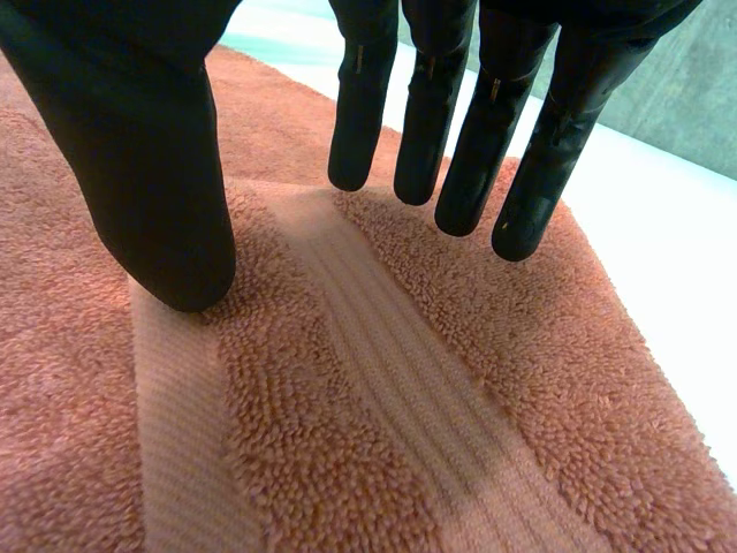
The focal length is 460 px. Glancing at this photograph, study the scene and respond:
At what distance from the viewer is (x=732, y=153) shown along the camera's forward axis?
54.3 centimetres

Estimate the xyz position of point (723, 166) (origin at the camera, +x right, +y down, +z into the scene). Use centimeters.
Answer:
(44.2, -13.1, 55.3)

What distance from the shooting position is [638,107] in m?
0.595

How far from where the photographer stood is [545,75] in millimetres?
660

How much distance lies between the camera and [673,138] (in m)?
0.579

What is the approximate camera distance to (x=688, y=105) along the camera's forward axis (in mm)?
560

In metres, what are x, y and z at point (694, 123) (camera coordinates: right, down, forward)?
(0.412, -0.186, 0.560)

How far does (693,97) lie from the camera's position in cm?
55.5

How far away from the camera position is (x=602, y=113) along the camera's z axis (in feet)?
2.050

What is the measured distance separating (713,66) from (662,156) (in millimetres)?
120

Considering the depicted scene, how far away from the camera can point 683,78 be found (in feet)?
1.825

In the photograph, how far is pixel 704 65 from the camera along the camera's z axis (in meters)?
0.540

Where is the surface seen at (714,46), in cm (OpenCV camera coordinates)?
(41.2, -26.6, 53.0)
